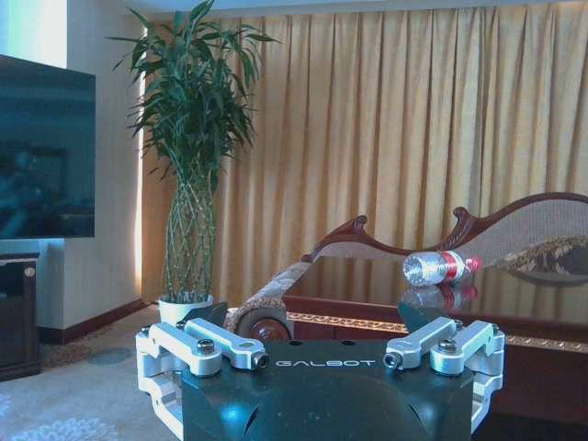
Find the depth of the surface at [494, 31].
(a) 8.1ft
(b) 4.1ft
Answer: a
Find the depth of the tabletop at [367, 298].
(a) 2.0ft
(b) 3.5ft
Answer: a
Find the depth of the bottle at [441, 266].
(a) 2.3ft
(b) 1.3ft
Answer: a
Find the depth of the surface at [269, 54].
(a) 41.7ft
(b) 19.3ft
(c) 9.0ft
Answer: c
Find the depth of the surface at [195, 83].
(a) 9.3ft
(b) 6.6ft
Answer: b
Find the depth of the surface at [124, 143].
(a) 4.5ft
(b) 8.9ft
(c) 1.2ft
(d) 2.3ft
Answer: b
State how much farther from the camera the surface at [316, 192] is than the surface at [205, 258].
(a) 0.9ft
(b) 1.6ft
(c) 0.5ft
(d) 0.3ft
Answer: b
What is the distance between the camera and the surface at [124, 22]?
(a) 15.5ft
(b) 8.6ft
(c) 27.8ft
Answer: b
